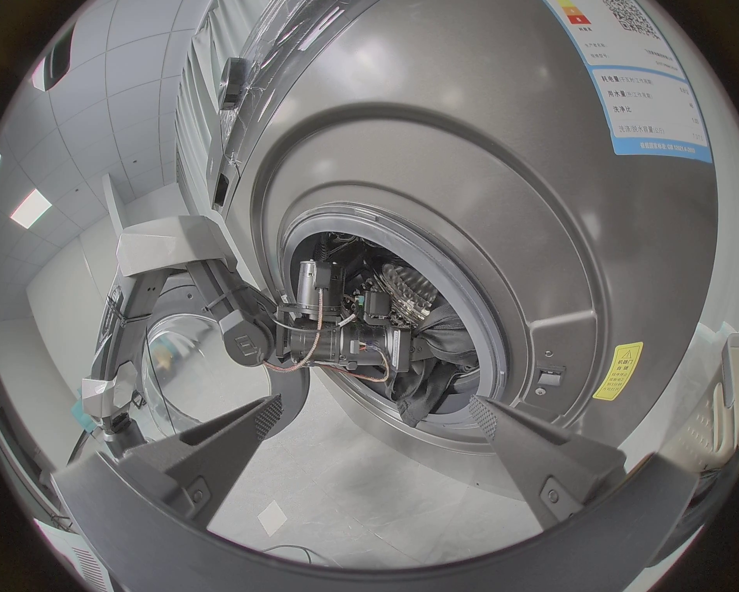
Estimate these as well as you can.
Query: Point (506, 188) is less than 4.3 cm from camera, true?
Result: Nope.
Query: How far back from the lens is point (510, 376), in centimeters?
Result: 13.5 cm.
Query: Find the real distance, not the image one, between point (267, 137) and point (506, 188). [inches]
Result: 7.7 in.
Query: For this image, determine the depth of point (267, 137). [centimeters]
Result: 14.3 cm.
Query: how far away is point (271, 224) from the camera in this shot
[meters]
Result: 0.249 m.
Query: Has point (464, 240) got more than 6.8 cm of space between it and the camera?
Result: Yep.
